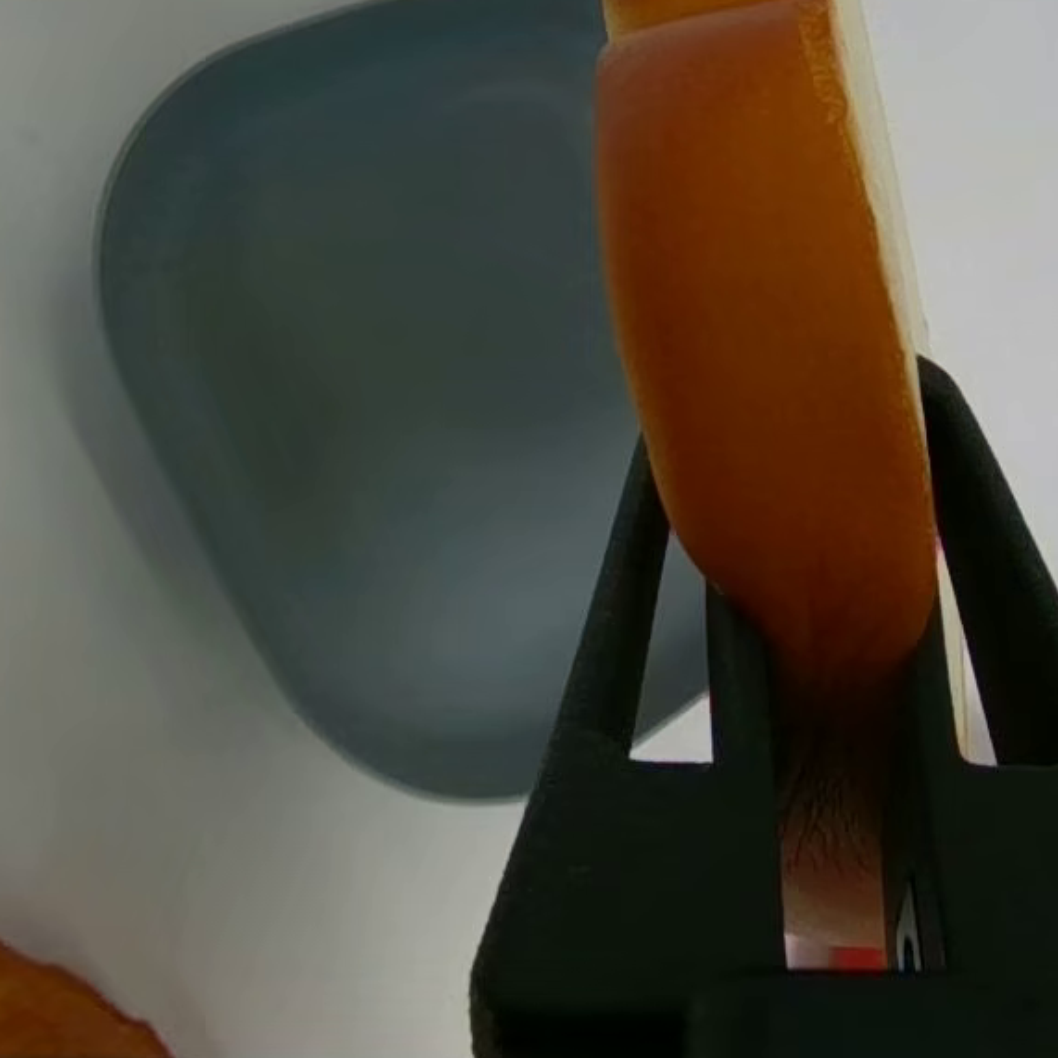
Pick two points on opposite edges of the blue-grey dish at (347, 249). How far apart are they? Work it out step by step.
Real size: about 12.7 cm
Opposite edges: (338, 14), (402, 784)
Size in pixels = sqrt((402 - 338)^2 + (784 - 14)^2) = 773 px
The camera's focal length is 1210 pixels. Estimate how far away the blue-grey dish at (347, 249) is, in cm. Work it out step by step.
Depth = focal length * real size / size in pixels = 1210 * 12.7 / 773 = 19.9 cm
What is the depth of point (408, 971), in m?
0.208
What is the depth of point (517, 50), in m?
0.225
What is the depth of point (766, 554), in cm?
8.4
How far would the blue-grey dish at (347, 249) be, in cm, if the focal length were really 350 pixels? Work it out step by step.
Depth = focal length * real size / size in pixels = 350 * 12.7 / 773 = 5.8 cm
